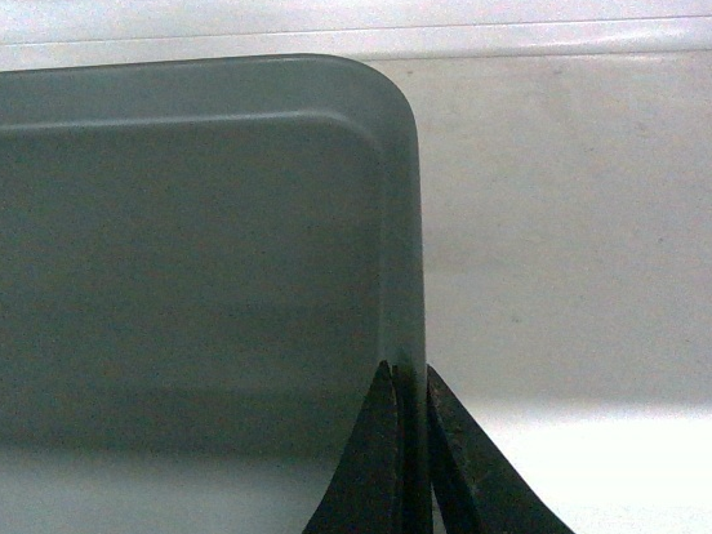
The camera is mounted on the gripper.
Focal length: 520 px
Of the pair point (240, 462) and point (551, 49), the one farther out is point (551, 49).
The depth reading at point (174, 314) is 119 mm.
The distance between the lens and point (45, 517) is 98 mm.
